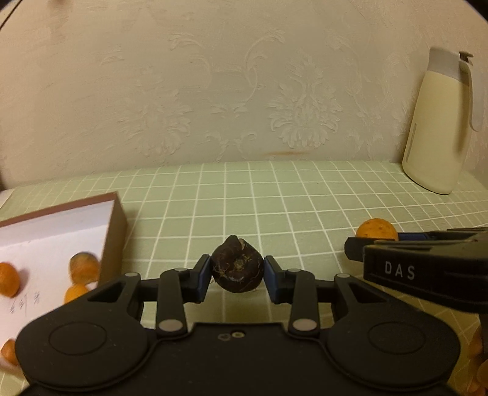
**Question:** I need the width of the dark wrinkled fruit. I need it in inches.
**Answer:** Probably around 1.5 inches.

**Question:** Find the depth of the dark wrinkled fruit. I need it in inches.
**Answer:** It's 5.6 inches away.

